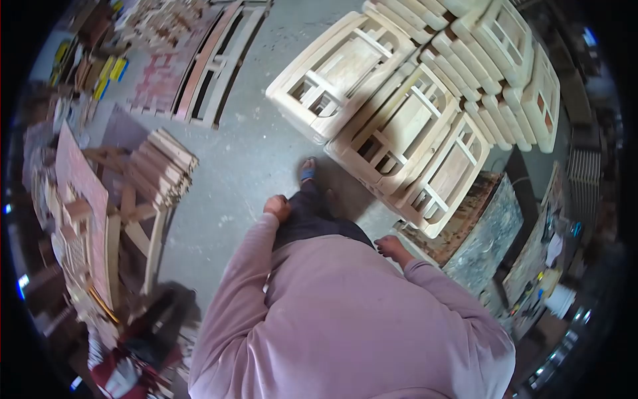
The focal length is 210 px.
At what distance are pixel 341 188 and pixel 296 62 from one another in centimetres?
79.0

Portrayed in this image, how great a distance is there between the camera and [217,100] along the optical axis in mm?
1025

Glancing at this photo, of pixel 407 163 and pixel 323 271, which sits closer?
pixel 323 271

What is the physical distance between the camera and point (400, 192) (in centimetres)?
77.9

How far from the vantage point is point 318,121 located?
1.956 feet

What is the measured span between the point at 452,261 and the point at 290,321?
2.766ft

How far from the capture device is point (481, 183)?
0.85 m

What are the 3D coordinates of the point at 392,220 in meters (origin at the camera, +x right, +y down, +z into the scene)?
(0.506, 0.177, 1.333)

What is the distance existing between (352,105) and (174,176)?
1115mm

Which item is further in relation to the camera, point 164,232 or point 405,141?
point 164,232

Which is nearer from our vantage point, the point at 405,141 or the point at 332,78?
the point at 332,78

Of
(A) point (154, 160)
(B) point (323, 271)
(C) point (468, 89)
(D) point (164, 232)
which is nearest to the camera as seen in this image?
(B) point (323, 271)

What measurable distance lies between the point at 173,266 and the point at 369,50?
1.81m

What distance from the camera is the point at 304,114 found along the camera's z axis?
586mm

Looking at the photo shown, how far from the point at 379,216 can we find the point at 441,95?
33.25 inches

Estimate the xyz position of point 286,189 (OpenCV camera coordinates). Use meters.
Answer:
(-0.197, -0.032, 1.249)

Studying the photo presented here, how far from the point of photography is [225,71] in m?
1.00

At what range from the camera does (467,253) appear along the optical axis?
0.72 meters

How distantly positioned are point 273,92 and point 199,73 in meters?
0.85

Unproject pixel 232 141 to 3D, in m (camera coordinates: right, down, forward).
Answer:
(-0.553, -0.339, 1.194)

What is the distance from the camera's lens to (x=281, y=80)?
577 millimetres

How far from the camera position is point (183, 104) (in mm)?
1013

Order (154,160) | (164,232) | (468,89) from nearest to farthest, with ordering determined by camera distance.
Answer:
(468,89) → (154,160) → (164,232)
